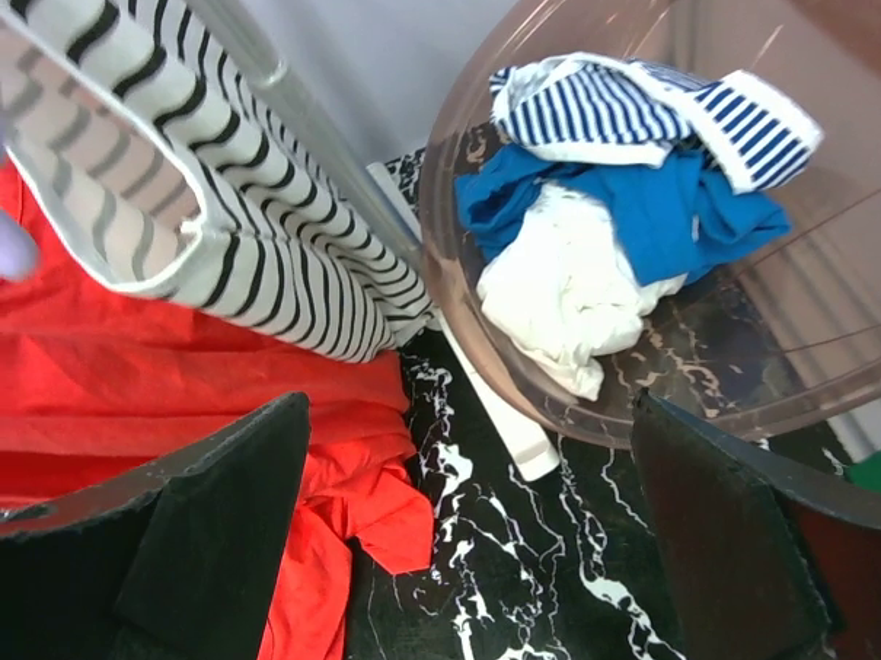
[request] If the hand keeps moving straight where it points, how far until the fingertips are level with the red garment at (118, 380), in centimeters? A rough figure will do. Format: JSON
[reply] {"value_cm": 7}
[request] How far apart sideways are the gripper tips and the red garment at (118, 380), and in what direction, in centimeters? A rough figure will do. Format: JSON Count left as positive.
[reply] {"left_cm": 16}
